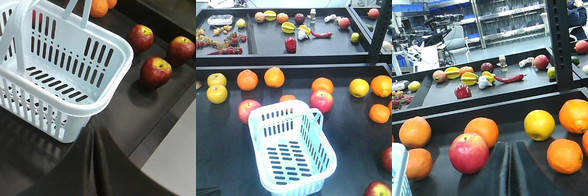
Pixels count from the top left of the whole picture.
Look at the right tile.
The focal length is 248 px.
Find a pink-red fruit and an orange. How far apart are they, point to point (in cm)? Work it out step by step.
Pink-red fruit: at (468, 153), depth: about 57.5 cm
Orange: at (564, 155), depth: about 51.2 cm
Difference in the image plane: about 20.9 cm
Depth difference = 57.5 - 51.2 = 6.3 cm
Distance = sqrt(difference in the image plane^2 + depth difference^2) = sqrt(20.9^2 + 6.3^2) = 21.8 cm
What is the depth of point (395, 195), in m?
0.34
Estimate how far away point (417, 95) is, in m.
1.24
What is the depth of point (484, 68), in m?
1.44
